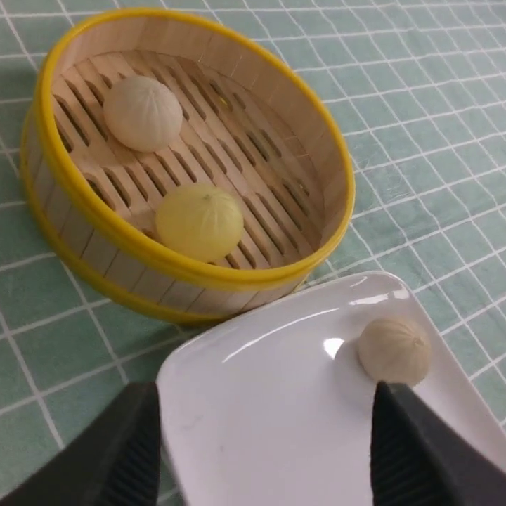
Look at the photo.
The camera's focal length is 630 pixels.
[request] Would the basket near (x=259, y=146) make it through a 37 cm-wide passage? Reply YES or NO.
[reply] YES
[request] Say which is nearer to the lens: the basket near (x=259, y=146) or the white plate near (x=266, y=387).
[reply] the white plate
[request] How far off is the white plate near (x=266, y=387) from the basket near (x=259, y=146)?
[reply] ~0.191 m
